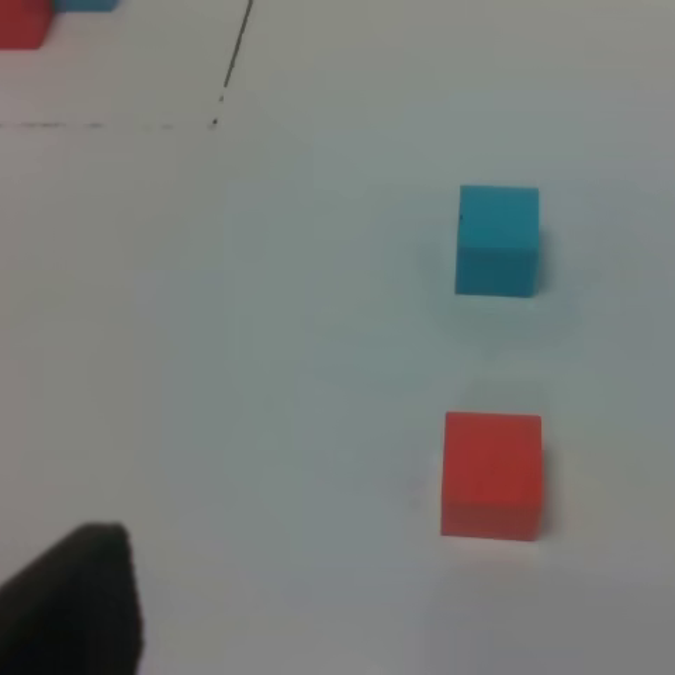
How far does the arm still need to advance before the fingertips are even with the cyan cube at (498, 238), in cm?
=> 30.1cm
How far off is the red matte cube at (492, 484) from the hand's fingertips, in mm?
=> 227mm
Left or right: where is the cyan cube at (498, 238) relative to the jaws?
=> Right
